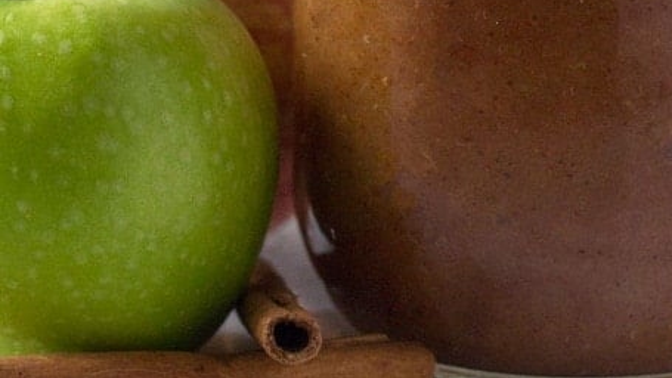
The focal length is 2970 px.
<question>Report the depth value at the cinnamon stick at column 278, row 318. Give it in mm. Format: JSON</question>
<answer>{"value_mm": 431}</answer>
<question>What depth would a depth sensor at the camera report for the spot at column 126, row 152? Give it in mm. Format: JSON</question>
<answer>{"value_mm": 416}</answer>
<question>Say the depth of the spot at column 341, row 228. Give it in mm. Format: JSON</question>
<answer>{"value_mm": 444}</answer>
<question>In this photo, does the spot at column 110, row 5 lie less than 890 millimeters from the point the shot was taken from? Format: JSON</question>
<answer>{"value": true}</answer>
<question>How far from the camera would you say the spot at column 5, row 92 is? Give it in mm. Format: JSON</question>
<answer>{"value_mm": 414}</answer>
